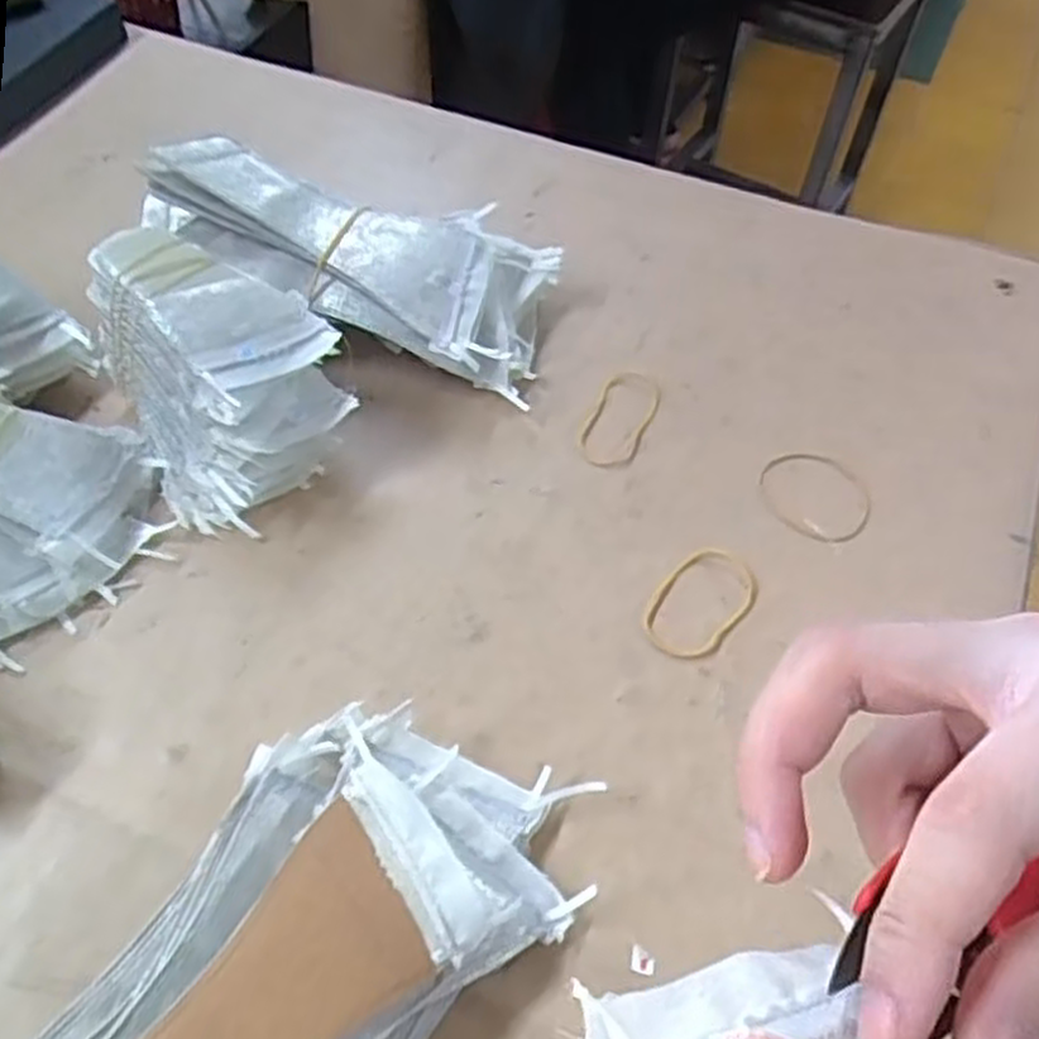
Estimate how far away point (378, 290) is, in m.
0.431
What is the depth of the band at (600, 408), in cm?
44.7
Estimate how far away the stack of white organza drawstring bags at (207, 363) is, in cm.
40.5
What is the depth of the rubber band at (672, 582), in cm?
38.5
